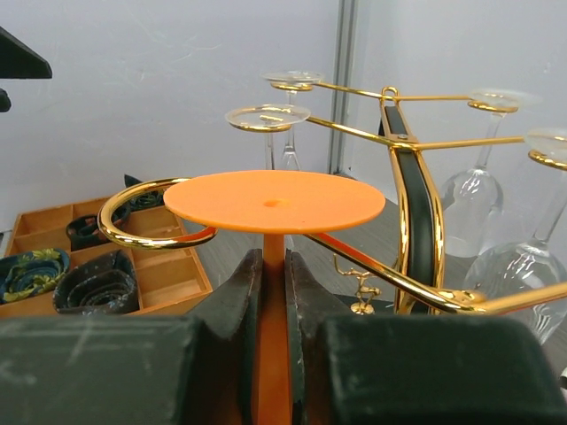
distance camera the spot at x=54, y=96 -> The spot at x=54, y=96 appears at a camera distance of 57.9 centimetres.
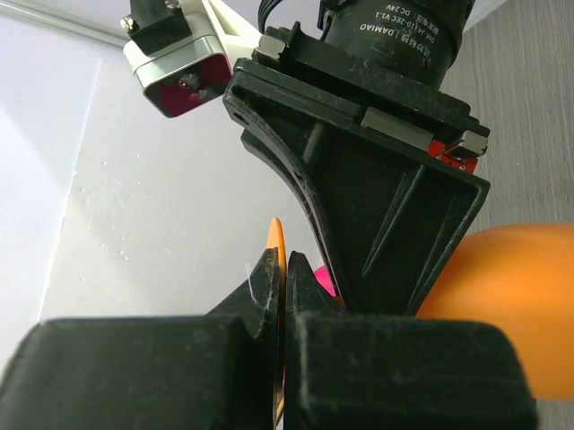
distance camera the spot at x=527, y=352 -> The spot at x=527, y=352 appears at a camera distance of 13.3 centimetres.
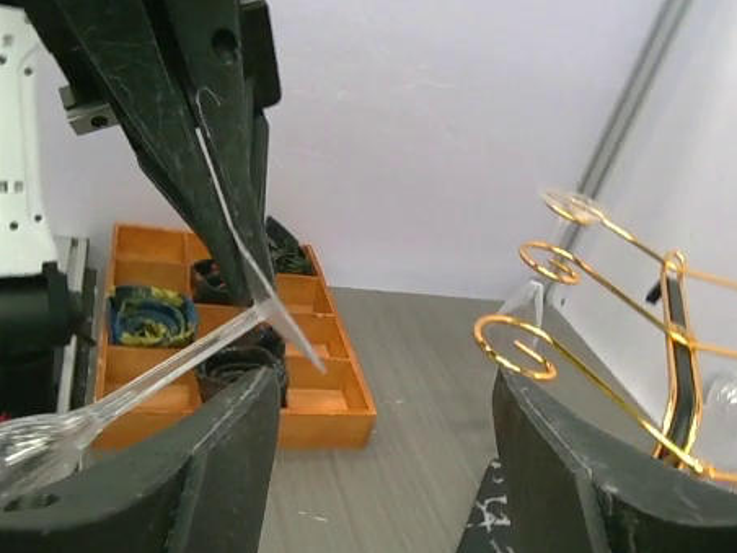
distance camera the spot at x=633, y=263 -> The spot at x=633, y=263 appears at a camera distance of 93.8 centimetres.
